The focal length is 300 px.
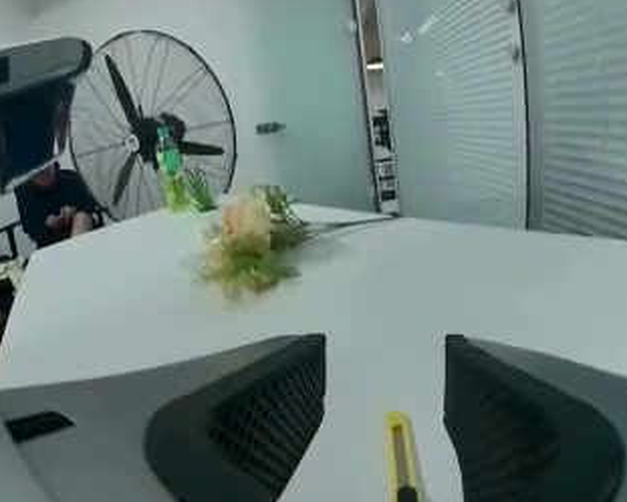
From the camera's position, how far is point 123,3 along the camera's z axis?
2.00 meters

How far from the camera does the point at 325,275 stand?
38.5 centimetres

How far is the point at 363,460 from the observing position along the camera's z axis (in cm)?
16.6

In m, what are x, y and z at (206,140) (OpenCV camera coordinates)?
(-0.400, -0.383, 1.058)

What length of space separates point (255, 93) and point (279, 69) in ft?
0.93

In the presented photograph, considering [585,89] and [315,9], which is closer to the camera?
[585,89]

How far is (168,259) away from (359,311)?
15.26 inches

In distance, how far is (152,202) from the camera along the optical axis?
123.2 cm

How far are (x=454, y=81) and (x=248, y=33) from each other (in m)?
2.11

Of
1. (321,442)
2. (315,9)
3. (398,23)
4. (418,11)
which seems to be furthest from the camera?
(315,9)

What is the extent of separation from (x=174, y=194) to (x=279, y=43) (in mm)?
1970

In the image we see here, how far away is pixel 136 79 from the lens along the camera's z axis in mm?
983

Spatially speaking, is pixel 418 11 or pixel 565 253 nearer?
pixel 565 253

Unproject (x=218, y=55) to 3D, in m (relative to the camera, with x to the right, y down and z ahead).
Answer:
(-0.854, -1.543, 2.185)

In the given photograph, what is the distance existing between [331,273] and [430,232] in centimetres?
16.4

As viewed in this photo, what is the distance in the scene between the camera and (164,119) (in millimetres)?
1069

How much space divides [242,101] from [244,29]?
0.61 meters

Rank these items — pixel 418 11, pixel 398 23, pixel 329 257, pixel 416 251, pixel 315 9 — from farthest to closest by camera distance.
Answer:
1. pixel 315 9
2. pixel 398 23
3. pixel 418 11
4. pixel 329 257
5. pixel 416 251

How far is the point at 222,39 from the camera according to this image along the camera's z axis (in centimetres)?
213.2

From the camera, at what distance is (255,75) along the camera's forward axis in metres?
2.25

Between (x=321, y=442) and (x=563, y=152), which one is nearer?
(x=321, y=442)

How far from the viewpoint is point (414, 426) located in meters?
0.18

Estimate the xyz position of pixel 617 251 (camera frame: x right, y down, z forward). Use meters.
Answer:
(0.341, 0.020, 0.244)
